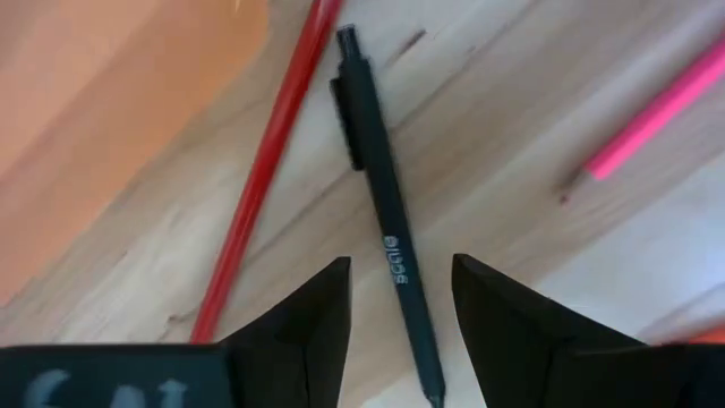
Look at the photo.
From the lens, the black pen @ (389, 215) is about 0.12 m away.
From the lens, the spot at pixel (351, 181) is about 0.12 m away.
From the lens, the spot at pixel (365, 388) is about 0.15 m away.
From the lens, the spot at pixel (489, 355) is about 0.08 m away.
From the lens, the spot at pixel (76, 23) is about 0.11 m away.
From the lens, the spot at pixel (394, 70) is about 0.11 m away.
